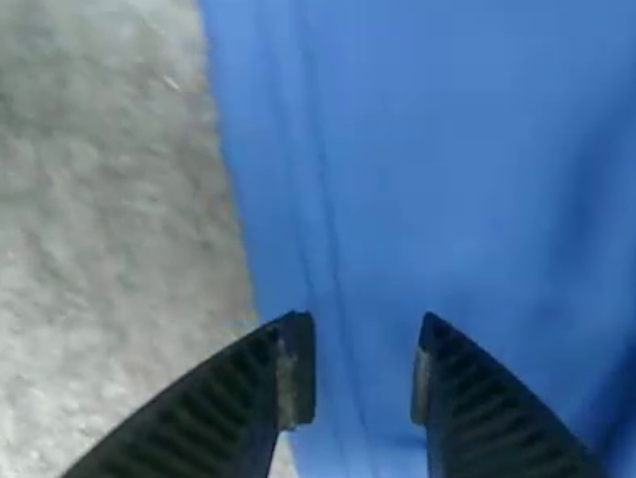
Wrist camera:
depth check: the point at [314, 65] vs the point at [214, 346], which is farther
point at [214, 346]
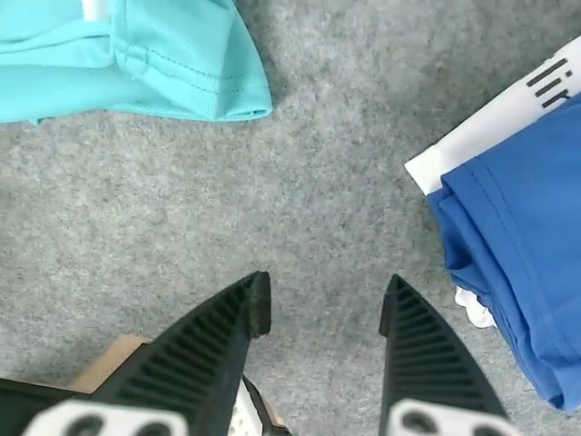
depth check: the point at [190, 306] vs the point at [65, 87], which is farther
point at [190, 306]
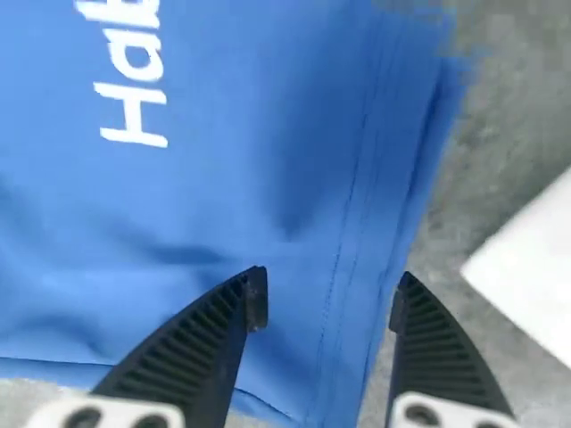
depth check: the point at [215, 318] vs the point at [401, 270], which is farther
point at [401, 270]
